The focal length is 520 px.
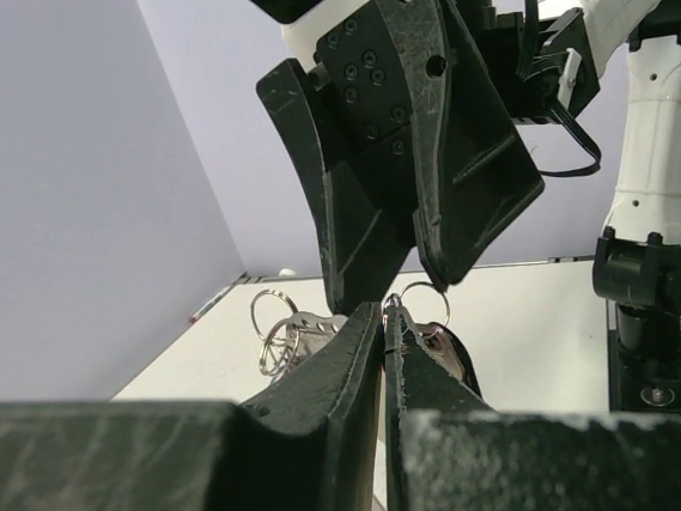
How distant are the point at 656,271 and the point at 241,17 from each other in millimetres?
766

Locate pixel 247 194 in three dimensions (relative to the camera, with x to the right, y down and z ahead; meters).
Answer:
(-0.184, -0.123, 1.075)

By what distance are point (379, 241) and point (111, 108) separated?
0.834 meters

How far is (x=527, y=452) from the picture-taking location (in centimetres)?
3.0

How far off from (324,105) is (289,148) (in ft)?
0.083

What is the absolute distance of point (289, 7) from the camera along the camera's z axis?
22.7 centimetres

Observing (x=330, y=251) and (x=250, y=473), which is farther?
(x=330, y=251)

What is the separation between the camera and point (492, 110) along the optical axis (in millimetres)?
194

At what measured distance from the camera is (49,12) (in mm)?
821

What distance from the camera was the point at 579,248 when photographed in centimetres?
82.9

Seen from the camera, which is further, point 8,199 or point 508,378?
point 8,199

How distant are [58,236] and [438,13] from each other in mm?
781

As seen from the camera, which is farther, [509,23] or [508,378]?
[508,378]

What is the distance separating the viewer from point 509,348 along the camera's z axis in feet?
2.095

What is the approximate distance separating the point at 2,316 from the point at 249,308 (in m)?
0.369

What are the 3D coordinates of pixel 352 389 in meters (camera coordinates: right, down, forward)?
(0.002, 0.022, 0.087)

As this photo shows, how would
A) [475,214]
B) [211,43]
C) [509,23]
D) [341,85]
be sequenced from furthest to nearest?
[211,43]
[509,23]
[341,85]
[475,214]

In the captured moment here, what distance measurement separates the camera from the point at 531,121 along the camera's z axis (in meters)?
0.316

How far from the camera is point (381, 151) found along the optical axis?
0.746ft

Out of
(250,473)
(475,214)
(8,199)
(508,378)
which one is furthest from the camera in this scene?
(8,199)

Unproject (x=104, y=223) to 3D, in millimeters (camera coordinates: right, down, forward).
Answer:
(-378, -52, 887)

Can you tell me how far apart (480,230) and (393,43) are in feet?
0.286

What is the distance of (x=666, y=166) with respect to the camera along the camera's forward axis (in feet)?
1.467
